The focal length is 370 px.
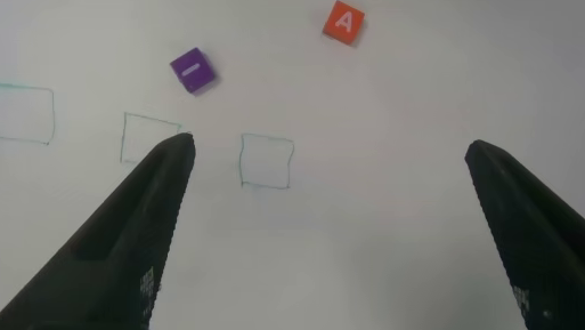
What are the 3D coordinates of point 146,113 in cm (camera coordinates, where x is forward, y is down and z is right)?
(35.0, -4.8, -13.7)

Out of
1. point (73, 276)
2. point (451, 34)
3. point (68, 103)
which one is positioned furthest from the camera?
point (451, 34)

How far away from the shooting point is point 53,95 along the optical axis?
0.344 metres

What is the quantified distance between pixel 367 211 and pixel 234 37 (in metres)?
0.213

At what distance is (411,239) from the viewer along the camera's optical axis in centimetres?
37.1

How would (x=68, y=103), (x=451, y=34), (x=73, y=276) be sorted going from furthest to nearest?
(x=451, y=34) → (x=68, y=103) → (x=73, y=276)

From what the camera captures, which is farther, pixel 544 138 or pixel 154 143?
pixel 544 138

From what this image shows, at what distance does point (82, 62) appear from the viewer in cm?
34.5

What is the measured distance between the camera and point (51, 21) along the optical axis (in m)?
0.342

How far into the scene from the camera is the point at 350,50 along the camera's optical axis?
0.362 m

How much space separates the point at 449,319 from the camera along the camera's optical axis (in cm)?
37.6

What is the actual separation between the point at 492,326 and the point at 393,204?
0.168m

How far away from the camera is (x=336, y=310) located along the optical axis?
368mm

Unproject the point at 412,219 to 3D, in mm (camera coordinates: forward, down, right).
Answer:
(371, 55, 121)

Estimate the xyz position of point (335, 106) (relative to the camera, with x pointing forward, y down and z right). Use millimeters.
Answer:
(363, -57, 43)

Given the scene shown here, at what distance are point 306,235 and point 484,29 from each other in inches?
10.91

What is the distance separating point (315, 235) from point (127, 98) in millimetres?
221

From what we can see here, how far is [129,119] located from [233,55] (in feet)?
0.375

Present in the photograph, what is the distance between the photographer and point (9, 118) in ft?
1.121

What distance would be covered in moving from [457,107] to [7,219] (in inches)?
17.53

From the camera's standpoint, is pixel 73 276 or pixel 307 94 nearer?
pixel 73 276

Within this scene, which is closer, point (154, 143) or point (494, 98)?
point (154, 143)

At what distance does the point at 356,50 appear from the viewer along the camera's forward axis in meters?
0.363
